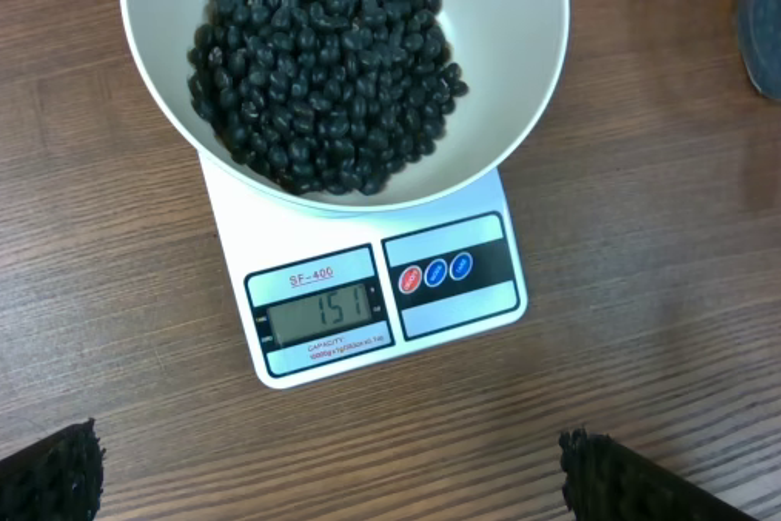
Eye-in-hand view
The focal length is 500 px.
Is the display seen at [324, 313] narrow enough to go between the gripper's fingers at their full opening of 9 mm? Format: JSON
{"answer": false}

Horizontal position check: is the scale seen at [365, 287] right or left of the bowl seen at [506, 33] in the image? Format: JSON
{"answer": "left"}

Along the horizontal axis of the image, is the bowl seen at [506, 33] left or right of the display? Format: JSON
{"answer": "right"}

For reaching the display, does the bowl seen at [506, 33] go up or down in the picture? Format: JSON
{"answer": "down"}

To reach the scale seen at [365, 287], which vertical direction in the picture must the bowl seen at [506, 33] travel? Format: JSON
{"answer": "down"}

